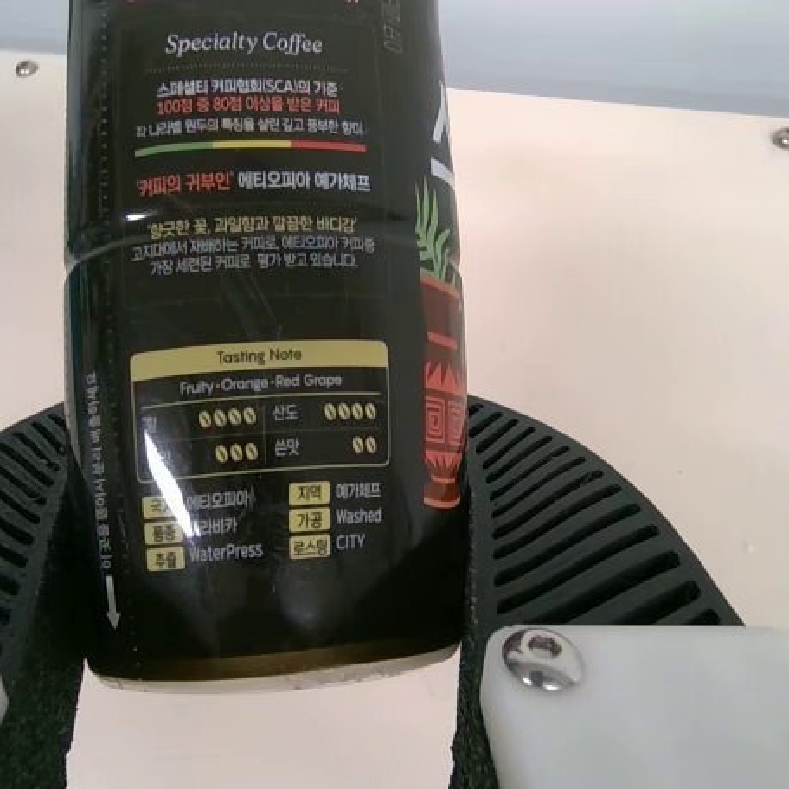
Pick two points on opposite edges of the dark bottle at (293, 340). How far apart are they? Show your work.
Actual span ≈ 5.5 cm
Endpoints: (68, 343), (462, 338)
Span in the image = √((462 - 68)² + (343 - 338)²) = 394 px
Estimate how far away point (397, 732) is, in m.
0.205
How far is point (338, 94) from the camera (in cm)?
9.0
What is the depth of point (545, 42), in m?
0.389
